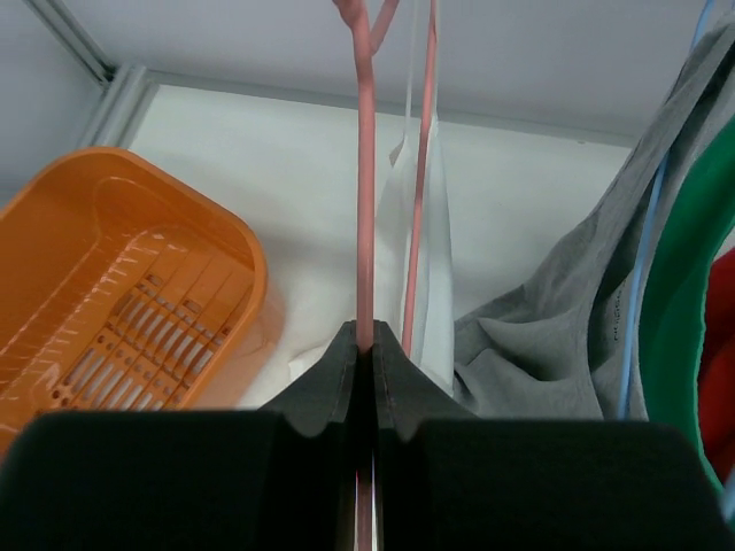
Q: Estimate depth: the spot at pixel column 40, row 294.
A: ~50.1 cm
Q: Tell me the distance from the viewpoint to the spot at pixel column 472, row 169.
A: ~60.1 cm
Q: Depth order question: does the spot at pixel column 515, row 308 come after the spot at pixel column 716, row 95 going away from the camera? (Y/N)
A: Y
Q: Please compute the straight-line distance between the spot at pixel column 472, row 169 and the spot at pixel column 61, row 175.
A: ~47.8 cm
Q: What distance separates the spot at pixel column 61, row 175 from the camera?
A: ~44.9 cm
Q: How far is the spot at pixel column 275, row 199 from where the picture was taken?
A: ~60.7 cm
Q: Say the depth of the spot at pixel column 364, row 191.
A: ~12.3 cm
